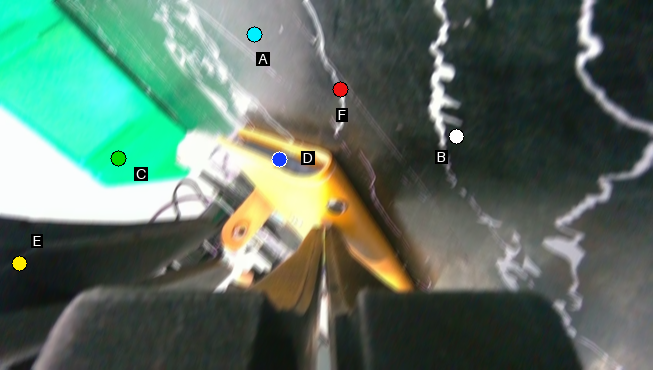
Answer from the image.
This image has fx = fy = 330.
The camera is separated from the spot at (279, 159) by 124 millimetres.
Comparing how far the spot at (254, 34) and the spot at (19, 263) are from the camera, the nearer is the spot at (254, 34).
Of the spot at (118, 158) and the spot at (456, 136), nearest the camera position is the spot at (456, 136).
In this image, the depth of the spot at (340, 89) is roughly 75 millimetres.
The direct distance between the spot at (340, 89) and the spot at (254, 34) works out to 27 millimetres.
